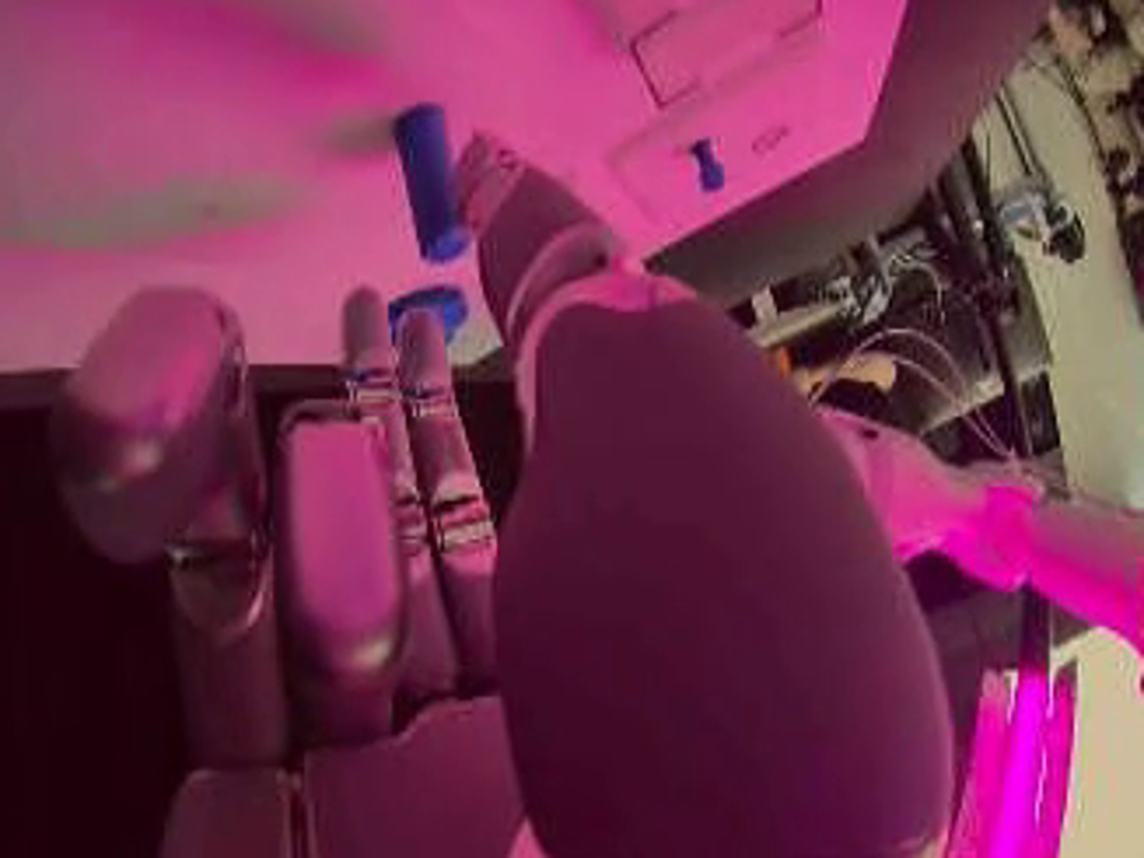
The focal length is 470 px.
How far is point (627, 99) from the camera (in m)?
0.176
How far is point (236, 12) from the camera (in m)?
0.084
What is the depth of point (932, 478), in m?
0.381
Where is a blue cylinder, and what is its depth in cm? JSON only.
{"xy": [432, 187], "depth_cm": 12.6}
